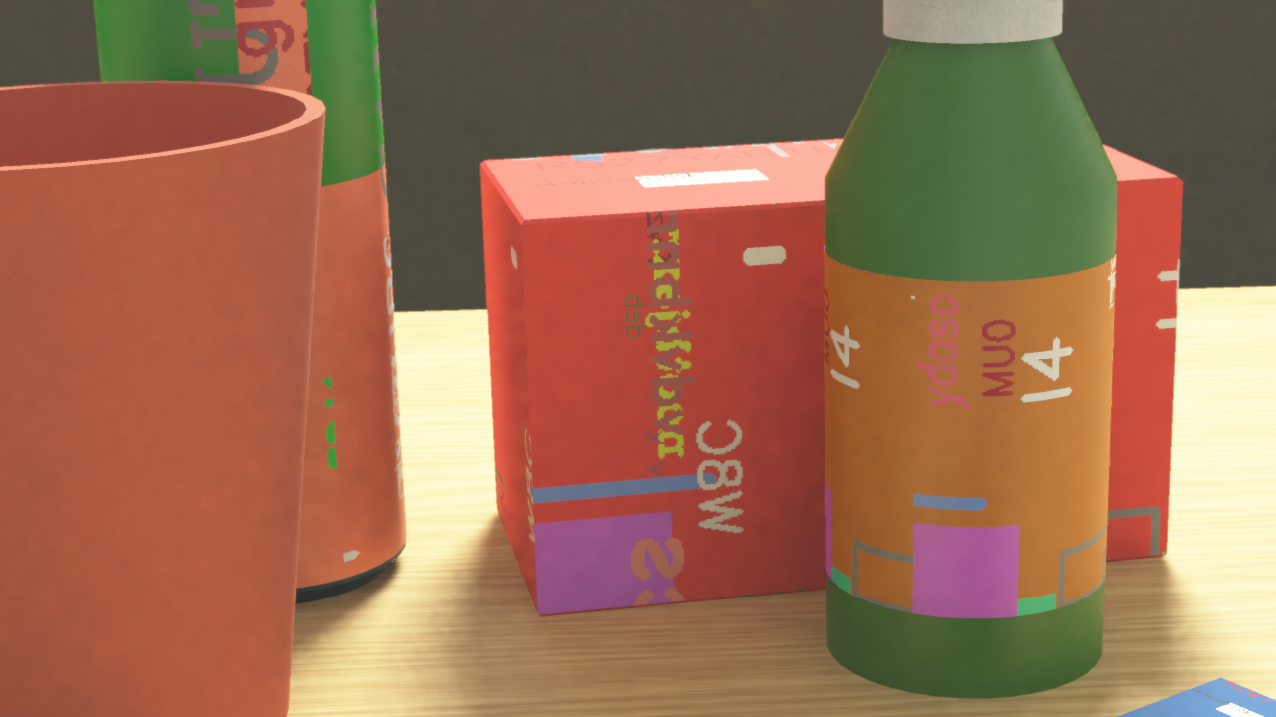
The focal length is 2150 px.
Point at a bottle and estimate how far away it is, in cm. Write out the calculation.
Pixel: (968, 360)
Opposite edges: (825, 346), (1111, 350)
Size in pixels = sqrt((1111 - 825)^2 + (350 - 346)^2) = 286 px
Actual size: about 4.9 cm
Distance = focal length * actual size / size in pixels = 2150 * 4.9 / 286 = 36.8 cm
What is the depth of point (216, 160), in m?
0.317
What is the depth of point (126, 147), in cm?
38.7
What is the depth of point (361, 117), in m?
0.409
